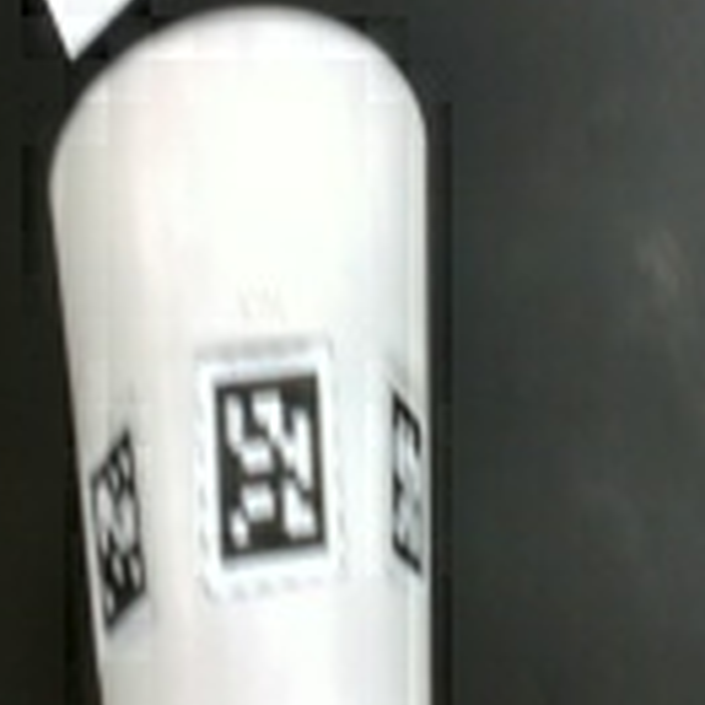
3D dist pixel (121, 546) to pixel (347, 56) (inches) = 2.8
pixel (341, 497) observed depth (inches) = 6.3
sensor-to-pixel (45, 185) distance (inches) = 10.9
distance from camera to pixel (347, 56) (inches) = 6.9
pixel (185, 632) depth value (inches) = 6.1
foreground pick, pixel (492, 174) vs pixel (121, 546) = pixel (121, 546)
